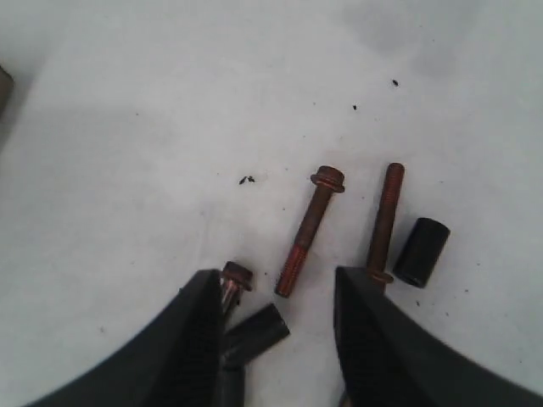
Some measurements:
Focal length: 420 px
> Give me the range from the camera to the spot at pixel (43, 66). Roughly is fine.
approx. 0.26 m
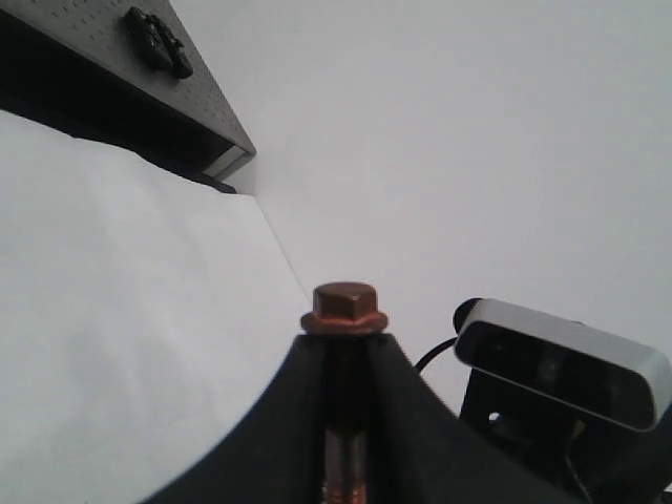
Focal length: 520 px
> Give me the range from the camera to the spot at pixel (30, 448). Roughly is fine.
approx. 0.29 m
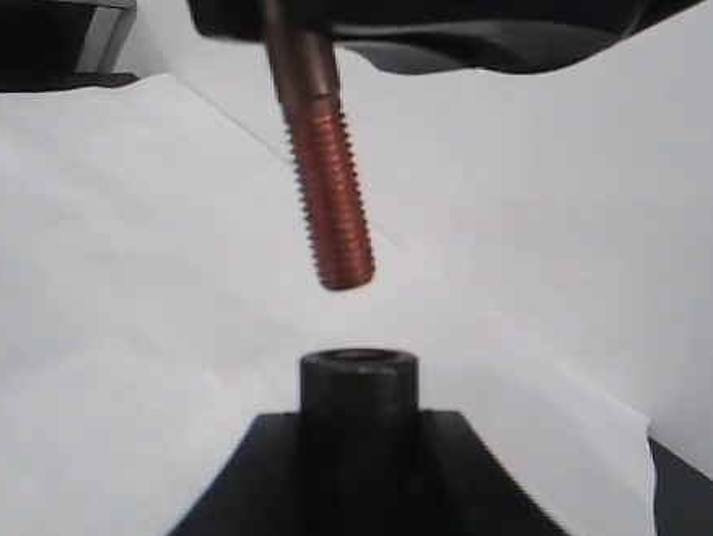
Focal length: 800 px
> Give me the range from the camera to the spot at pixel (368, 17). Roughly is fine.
approx. 0.11 m
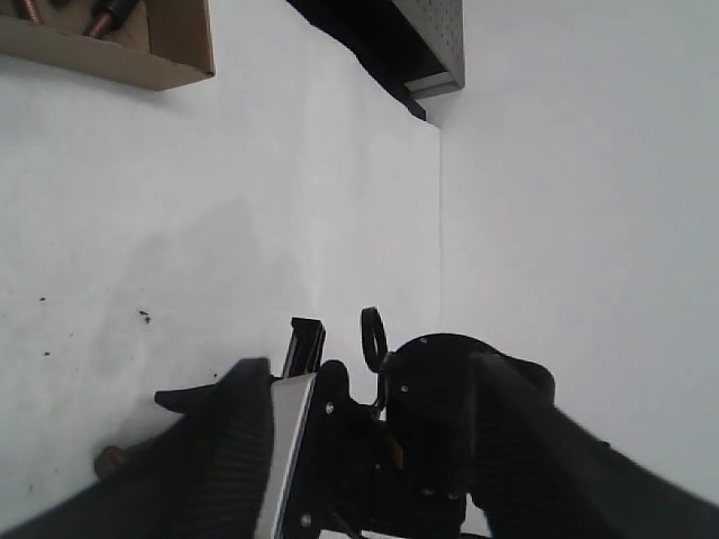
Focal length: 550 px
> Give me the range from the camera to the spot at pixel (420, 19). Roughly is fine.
approx. 0.73 m
